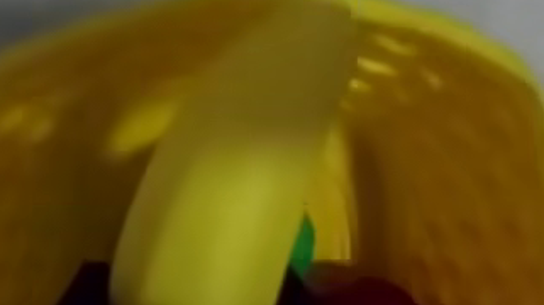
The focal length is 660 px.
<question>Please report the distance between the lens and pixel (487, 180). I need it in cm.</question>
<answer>20.8 centimetres.</answer>
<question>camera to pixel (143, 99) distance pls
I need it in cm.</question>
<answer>21.7 centimetres.</answer>
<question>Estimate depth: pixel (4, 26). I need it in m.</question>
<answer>0.280 metres.</answer>
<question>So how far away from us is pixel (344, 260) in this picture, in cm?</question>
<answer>26.6 centimetres.</answer>
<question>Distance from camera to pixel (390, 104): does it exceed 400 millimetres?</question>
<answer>No.</answer>
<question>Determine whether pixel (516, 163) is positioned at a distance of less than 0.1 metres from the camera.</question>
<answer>No.</answer>
